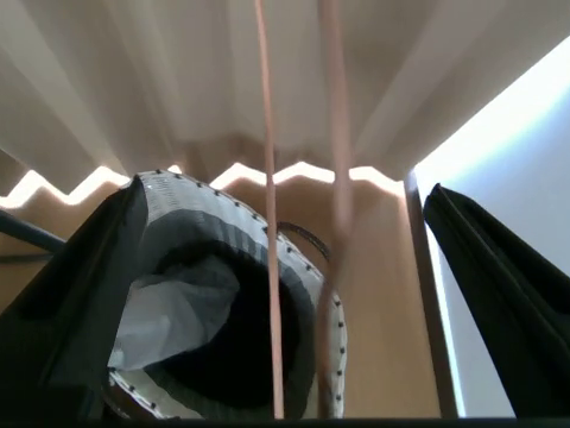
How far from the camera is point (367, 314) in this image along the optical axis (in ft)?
3.306

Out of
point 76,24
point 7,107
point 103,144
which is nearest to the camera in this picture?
point 76,24

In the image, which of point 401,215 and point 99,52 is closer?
point 99,52

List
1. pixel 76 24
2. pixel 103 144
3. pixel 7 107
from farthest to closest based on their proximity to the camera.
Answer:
pixel 103 144 → pixel 7 107 → pixel 76 24

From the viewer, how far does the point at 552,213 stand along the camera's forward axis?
2.298 feet

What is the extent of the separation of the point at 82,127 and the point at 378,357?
0.873m

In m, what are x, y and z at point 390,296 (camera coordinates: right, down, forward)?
(0.274, 0.218, 1.035)

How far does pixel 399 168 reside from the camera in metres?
1.064

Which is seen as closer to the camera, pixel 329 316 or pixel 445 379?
pixel 329 316

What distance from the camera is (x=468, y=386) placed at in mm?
931

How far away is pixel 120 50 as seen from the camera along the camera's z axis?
57.6 cm

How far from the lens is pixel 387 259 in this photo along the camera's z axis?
3.497ft

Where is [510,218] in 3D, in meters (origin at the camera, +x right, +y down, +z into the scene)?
(0.448, 0.008, 0.797)

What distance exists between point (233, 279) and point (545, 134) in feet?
2.166

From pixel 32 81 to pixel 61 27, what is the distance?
5.63 inches

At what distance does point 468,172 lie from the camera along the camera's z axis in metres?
0.874

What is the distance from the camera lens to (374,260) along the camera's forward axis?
1.059 meters

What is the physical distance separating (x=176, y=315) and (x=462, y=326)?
0.687 meters

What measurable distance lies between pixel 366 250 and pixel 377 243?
40mm

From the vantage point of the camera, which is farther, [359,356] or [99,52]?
[359,356]

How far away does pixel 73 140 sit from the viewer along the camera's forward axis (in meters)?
0.817

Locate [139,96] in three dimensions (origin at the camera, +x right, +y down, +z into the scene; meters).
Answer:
(-0.271, -0.218, 0.700)

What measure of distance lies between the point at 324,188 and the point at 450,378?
1.866 ft
